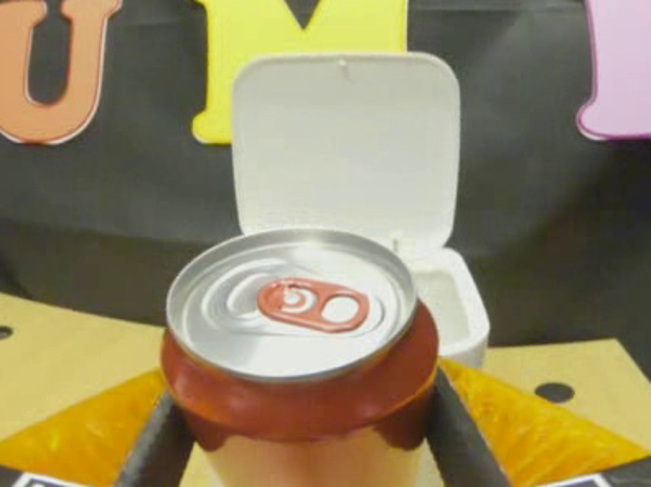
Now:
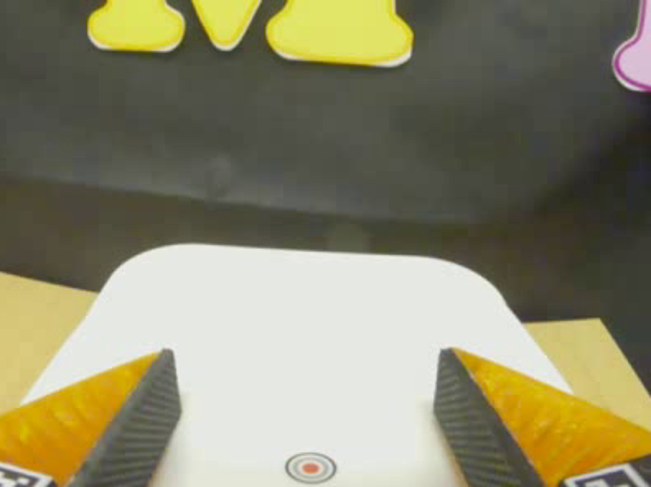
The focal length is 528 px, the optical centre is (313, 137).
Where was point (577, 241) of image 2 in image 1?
[578, 267]
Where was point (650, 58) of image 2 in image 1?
[605, 113]
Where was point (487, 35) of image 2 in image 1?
[480, 113]
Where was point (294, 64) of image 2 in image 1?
hidden
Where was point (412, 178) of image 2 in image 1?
hidden
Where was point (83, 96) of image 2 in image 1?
[191, 178]
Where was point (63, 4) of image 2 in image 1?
[172, 109]
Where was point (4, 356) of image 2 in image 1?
[116, 373]
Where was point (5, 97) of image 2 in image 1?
[128, 178]
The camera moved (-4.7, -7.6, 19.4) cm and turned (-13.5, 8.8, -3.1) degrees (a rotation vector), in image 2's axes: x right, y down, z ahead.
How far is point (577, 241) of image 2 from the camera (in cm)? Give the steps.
In image 1: (578, 267)
Lens distortion: too large to triangulate
Depth ≈ 55.0 cm
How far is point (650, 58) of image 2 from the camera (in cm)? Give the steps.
In image 1: (605, 113)
Lens distortion: too large to triangulate
Depth ≈ 45.3 cm
